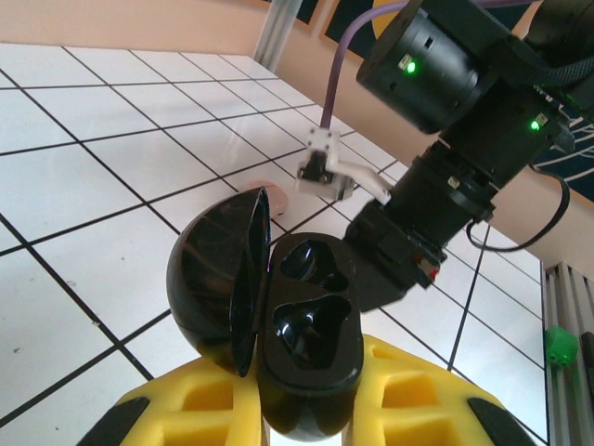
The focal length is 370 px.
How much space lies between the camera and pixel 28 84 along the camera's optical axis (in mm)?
389

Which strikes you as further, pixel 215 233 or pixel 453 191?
pixel 453 191

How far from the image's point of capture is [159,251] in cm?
29.7

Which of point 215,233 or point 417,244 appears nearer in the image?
point 215,233

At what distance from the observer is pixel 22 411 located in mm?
184

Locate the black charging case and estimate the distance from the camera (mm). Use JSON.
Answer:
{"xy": [310, 348], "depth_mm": 73}

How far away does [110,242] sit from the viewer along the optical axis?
0.931 feet

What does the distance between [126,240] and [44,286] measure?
6.8cm

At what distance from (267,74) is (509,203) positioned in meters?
0.534

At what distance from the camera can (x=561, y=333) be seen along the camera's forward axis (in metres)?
0.442

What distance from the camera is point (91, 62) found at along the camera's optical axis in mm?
480

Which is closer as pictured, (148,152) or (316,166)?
(316,166)

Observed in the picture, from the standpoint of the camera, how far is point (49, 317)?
22.3 cm

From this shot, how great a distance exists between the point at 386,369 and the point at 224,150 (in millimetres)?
418

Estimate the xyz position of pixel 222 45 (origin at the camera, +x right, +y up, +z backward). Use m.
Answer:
(-0.143, 0.351, -0.717)

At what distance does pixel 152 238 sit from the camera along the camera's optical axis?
304 millimetres

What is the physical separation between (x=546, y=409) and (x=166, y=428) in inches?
16.62

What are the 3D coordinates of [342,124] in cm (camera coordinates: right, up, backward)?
(9.1, 19.4, -71.1)
